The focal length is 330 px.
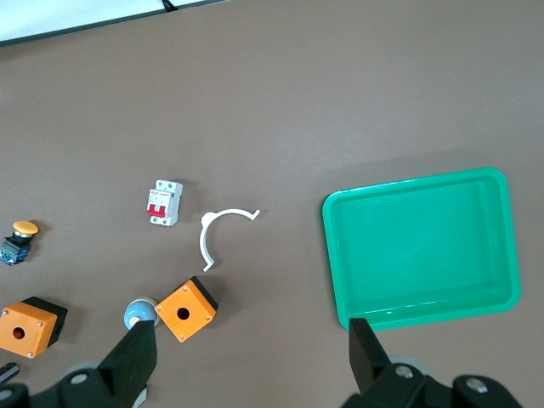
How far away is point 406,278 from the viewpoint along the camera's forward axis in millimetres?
619

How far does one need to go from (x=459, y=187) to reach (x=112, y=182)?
0.652 meters

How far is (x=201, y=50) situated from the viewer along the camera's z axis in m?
0.606

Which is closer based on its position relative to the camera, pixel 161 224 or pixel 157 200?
pixel 157 200

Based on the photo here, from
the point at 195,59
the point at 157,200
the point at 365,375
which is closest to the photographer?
the point at 365,375

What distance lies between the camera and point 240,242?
2.047 ft

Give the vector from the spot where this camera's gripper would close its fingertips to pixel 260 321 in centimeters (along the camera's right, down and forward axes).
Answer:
(-1.5, 16.4, 46.8)

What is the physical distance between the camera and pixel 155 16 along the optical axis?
604 mm

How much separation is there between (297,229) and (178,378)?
1.233 ft

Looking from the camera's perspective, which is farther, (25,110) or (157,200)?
(25,110)

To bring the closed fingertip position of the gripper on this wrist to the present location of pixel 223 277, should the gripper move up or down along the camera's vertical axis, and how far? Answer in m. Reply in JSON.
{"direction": "down", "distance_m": 0.078}

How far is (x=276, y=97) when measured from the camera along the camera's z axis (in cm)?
60.7

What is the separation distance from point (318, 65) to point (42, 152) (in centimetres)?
54.7

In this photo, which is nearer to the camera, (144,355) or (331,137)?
(144,355)

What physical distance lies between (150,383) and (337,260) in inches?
17.45

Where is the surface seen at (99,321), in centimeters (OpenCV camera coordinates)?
(-34.3, 22.8, 64.0)

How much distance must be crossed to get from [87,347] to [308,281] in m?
0.455

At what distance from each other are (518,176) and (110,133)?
767 mm

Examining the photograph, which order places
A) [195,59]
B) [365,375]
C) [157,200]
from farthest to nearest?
[195,59] > [157,200] > [365,375]

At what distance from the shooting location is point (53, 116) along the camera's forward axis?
61.9 centimetres

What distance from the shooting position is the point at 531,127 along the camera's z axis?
0.599 m

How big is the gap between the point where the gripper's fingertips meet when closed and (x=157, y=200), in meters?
0.443

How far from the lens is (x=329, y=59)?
23.66 inches

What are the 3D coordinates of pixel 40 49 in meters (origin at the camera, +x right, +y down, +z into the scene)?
(-0.439, -0.293, 0.613)

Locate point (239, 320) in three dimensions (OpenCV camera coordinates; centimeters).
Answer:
(-6.7, 22.3, 63.3)

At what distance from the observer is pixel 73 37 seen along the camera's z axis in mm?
610

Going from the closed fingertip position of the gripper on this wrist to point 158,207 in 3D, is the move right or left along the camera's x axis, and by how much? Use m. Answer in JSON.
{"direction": "left", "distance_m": 0.186}
